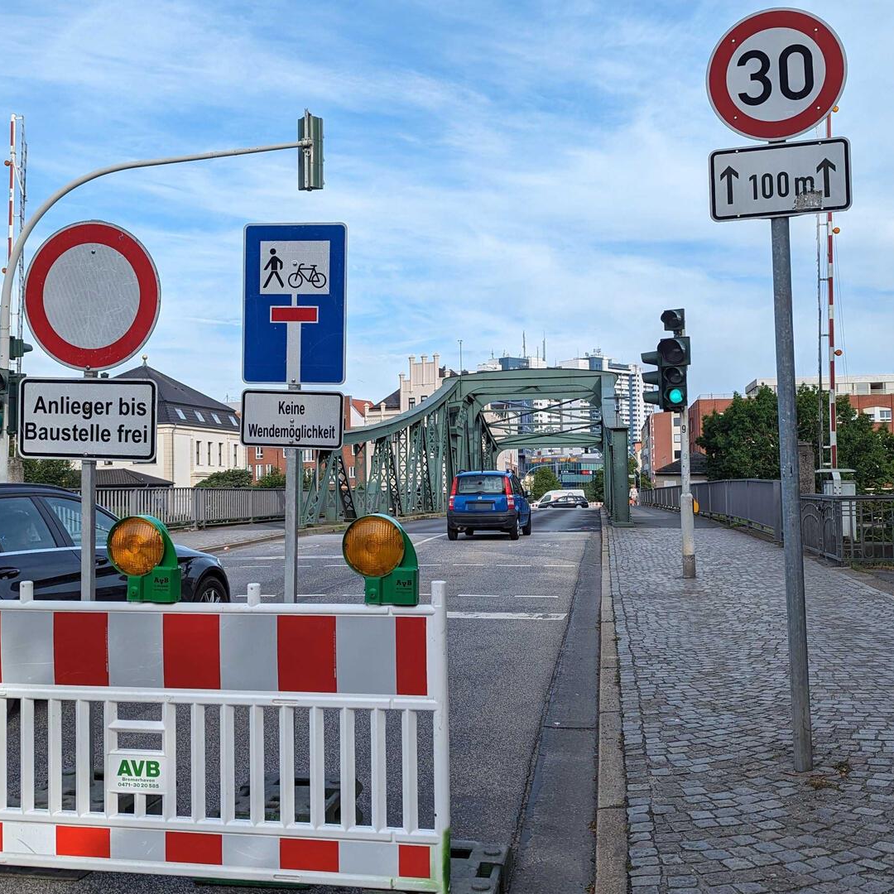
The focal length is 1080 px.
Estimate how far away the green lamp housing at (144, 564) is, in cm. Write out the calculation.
Endpoints: (144, 515), (144, 602)
Actual size ~ 28.5 cm
Size in pixels = 602 - 515 = 87 px
Depth = focal length * actual size / size in pixels = 1080 * 28.5 / 87 = 353.8 cm
